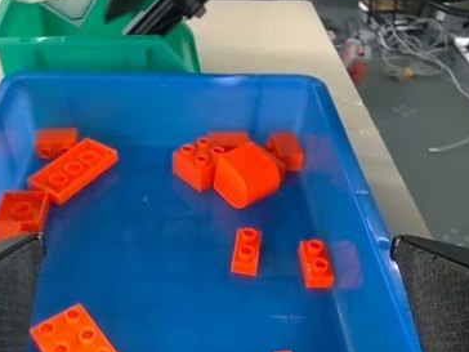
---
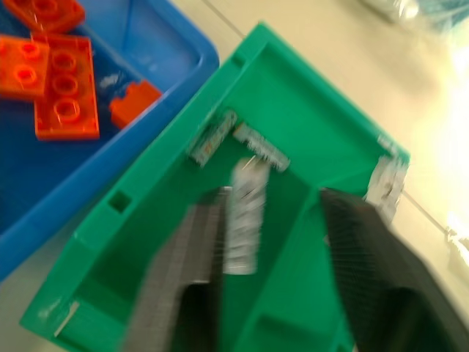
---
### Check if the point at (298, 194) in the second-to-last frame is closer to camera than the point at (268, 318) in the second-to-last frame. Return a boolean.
false

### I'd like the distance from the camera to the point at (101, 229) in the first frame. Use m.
~0.317m

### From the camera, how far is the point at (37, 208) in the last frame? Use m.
~0.099m

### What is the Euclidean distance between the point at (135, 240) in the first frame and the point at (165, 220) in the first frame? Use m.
~0.026m

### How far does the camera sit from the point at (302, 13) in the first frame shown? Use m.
~0.658m

